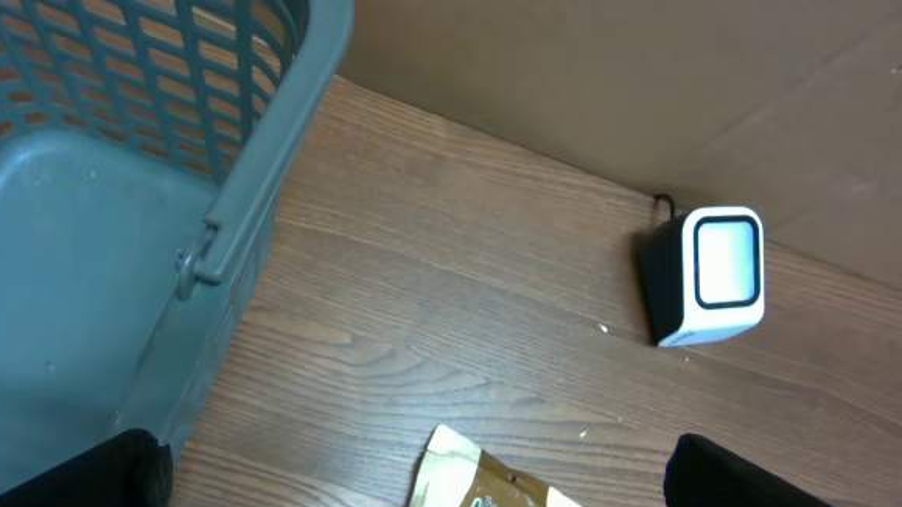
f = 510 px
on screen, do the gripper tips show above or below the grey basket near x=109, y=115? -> Below
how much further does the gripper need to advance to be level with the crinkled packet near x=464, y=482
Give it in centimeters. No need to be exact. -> Approx. 23cm
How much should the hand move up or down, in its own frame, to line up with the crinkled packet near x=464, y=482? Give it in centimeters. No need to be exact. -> Down: 26cm
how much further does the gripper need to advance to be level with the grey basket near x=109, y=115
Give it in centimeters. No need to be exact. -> Approx. 33cm
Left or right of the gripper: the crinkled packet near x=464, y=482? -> Right
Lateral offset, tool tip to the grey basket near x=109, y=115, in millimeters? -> Left: 230mm
